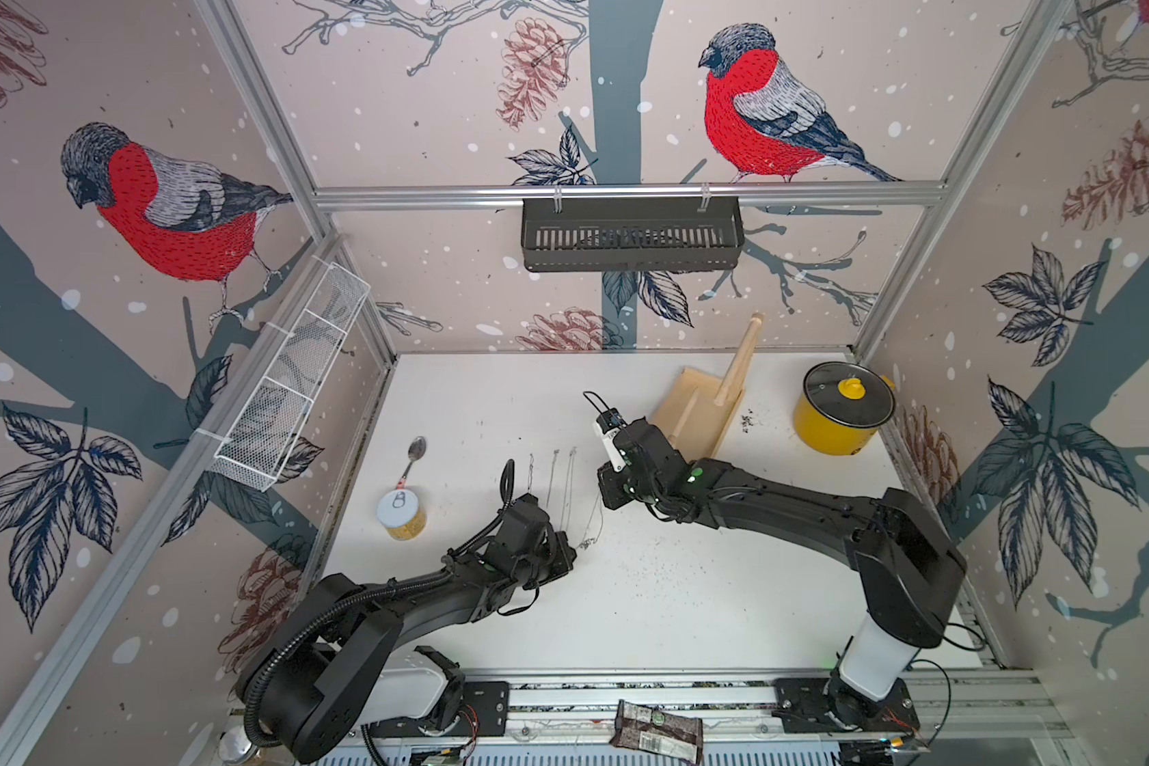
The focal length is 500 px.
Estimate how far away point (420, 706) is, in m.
0.610
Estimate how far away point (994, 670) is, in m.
0.808
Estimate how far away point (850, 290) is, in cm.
114.6
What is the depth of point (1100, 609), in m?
0.658
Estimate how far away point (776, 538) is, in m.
0.570
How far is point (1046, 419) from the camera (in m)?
0.717
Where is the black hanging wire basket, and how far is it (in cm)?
(602, 234), 106.9 cm
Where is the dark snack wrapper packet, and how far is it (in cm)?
(653, 729), 71.5 cm
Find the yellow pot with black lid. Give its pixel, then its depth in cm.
(842, 405), 97.1 cm
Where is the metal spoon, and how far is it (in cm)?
(417, 447), 103.5 cm
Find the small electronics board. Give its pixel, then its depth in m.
(445, 762), 0.712 m
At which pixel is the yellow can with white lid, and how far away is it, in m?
(398, 511), 0.907 m
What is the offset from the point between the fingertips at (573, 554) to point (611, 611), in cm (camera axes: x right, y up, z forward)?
6.8, -8.0, -5.2
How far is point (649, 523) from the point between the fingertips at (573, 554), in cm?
15.6
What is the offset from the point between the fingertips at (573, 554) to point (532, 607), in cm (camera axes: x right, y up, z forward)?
-5.4, -3.5, -14.3
